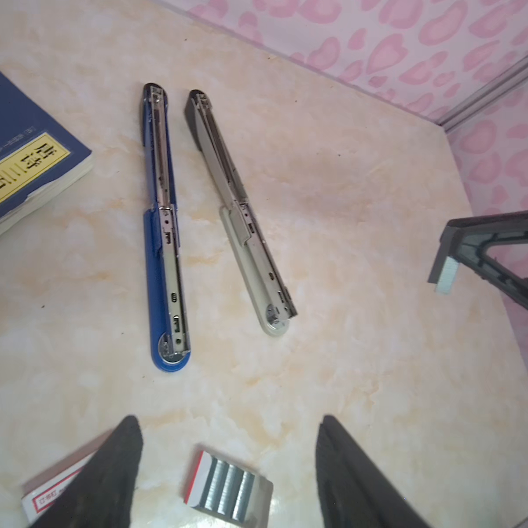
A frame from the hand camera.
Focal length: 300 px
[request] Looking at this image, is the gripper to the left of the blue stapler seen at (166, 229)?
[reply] No.
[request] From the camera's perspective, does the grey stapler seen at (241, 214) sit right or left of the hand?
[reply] Right.
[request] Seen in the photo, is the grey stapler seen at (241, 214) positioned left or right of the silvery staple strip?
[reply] Left.
